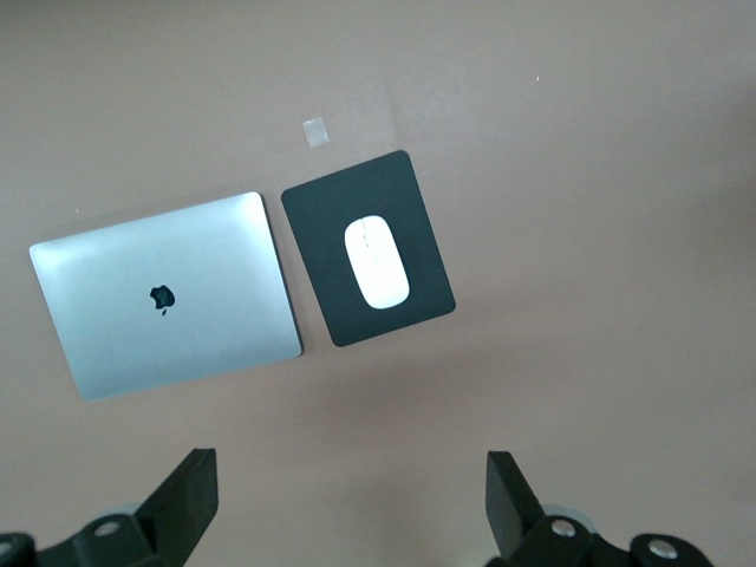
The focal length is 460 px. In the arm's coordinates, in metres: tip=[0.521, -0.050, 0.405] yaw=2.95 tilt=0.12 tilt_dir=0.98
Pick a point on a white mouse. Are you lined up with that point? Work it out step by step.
White mouse: at (369, 239)
Going straight down, the gripper lands at: (388, 274)
Gap right in the picture: about -0.024 m
Gap up in the picture: about 0.043 m
Picture right, in the arm's axes = (cos(yaw), sin(yaw)) = (cos(2.95), sin(2.95)) = (-0.982, 0.190)
Picture up, in the arm's axes = (-sin(yaw), cos(yaw)) = (-0.190, -0.982)
Move = gap right * picture right + gap up * picture up = -0.024 * (-0.982, 0.190) + 0.043 * (-0.190, -0.982) = (0.015, -0.047) m
Target = tip + move = (0.521, -0.050) + (0.015, -0.047) = (0.536, -0.097) m
Distance to move = sqrt(0.015^2 + (-0.047)^2) = 0.049 m
Lined up (within 0.02 m)? 0.049 >= 0.02, so no
